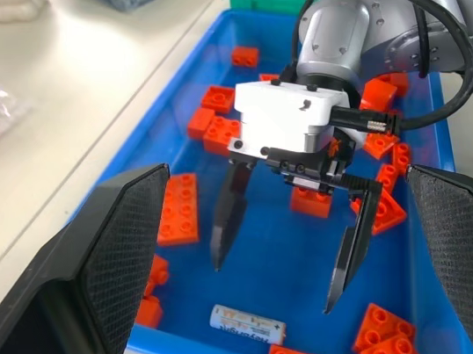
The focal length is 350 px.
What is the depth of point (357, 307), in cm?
22.6
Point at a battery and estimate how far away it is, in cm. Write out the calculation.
Location: (247, 323)
Edge pixels: (211, 315), (285, 335)
Size in pixels = √((285 - 211)² + (335 - 315)²) = 77 px
Actual size ≈ 4.9 cm
Distance from the camera = focal length · actual size / size in pixels = 350 · 4.9 / 77 = 22.3 cm
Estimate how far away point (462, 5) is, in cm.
22.6
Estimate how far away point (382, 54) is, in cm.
23.1
